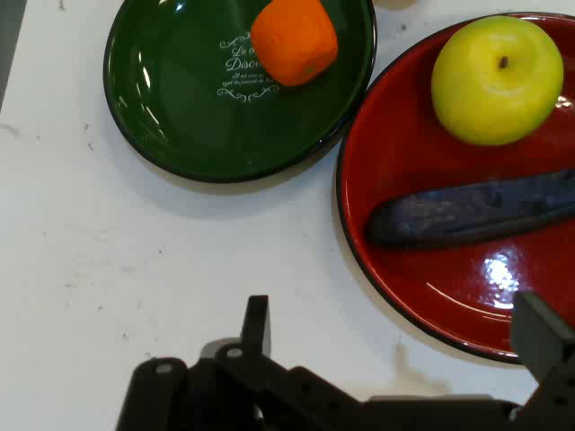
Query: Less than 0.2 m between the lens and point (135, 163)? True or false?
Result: false
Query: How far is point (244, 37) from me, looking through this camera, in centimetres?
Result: About 47.3 cm.
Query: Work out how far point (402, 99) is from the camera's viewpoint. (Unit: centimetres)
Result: It's 41.4 cm away.
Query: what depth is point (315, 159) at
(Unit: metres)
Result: The depth is 0.434 m.
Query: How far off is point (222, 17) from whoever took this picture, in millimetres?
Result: Depth: 482 mm.
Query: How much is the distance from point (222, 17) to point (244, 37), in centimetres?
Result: About 3.0 cm apart.
